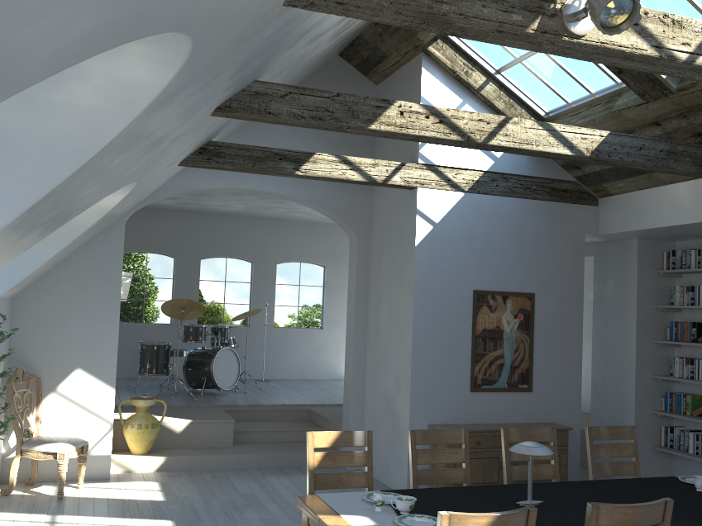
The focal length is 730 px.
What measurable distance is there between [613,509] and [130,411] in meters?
6.92

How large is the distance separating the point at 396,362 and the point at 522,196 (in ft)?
7.29

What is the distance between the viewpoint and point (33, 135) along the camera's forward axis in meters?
3.08

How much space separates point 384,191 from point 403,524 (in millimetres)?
5052

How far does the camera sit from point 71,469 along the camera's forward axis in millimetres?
7386

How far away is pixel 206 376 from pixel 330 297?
147 inches

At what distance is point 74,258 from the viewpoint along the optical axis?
295 inches

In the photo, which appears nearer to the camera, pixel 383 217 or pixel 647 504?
pixel 647 504

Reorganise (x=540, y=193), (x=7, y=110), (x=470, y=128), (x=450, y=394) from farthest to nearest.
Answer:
(x=540, y=193) > (x=450, y=394) > (x=470, y=128) > (x=7, y=110)

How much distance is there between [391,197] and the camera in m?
8.05

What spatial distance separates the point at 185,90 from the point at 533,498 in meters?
3.06

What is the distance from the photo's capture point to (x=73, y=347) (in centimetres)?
744

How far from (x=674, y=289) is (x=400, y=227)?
3.21m

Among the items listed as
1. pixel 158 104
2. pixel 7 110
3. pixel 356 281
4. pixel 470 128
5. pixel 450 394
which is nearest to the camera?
pixel 7 110

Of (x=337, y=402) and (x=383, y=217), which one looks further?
(x=337, y=402)

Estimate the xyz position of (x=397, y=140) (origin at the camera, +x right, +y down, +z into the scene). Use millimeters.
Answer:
(505, -1333, 7991)

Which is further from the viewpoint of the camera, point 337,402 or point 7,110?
point 337,402

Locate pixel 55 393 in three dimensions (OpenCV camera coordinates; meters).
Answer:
(-2.96, 1.31, 7.37)

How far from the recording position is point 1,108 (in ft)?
9.70

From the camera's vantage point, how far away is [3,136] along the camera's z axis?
3.06m

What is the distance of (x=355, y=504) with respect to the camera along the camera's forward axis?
4.09 meters

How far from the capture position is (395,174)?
7351 millimetres

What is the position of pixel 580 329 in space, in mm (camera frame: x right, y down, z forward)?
(2498, 721, 7978)
